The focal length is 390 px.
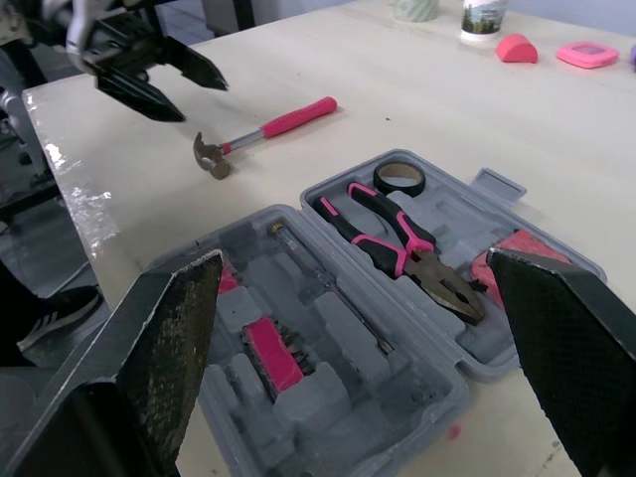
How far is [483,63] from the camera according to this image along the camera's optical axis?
0.572m

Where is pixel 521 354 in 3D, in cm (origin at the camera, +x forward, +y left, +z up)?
(8.8, -4.7, -2.7)

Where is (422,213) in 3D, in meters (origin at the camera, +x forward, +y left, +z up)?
(0.309, -0.084, 0.018)

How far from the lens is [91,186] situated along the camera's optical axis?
400mm

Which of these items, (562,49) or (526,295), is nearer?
(526,295)

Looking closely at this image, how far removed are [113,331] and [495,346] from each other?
0.216m

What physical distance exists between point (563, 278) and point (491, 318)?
0.180m

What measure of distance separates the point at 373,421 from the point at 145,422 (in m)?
0.166

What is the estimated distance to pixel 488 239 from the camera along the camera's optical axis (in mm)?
286

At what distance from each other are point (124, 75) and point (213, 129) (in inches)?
5.11

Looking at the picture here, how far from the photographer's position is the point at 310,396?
0.207 metres

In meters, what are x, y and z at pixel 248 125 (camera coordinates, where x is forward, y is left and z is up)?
(0.463, 0.080, 0.131)

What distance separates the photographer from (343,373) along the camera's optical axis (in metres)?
0.220

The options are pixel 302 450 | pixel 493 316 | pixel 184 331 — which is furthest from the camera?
pixel 493 316

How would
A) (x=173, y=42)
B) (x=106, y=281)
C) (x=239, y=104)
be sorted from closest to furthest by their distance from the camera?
(x=106, y=281), (x=173, y=42), (x=239, y=104)

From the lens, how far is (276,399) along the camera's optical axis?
0.682 feet

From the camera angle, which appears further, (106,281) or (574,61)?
(574,61)

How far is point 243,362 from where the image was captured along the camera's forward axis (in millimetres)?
226

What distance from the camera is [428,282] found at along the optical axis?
254 mm

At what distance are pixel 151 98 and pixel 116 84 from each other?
0.100 feet

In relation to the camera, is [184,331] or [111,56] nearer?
[184,331]

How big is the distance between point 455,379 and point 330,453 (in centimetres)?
7.5

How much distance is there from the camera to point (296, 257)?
0.288 metres
